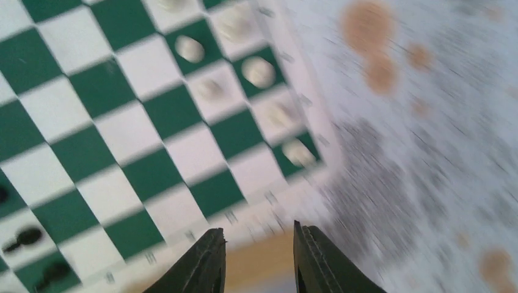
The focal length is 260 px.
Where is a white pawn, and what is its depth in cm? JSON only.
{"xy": [187, 46], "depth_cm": 19.3}
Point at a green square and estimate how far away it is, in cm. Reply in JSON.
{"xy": [29, 67], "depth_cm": 18.2}
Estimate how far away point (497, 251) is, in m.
0.273
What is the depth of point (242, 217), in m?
0.223
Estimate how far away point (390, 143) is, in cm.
23.6
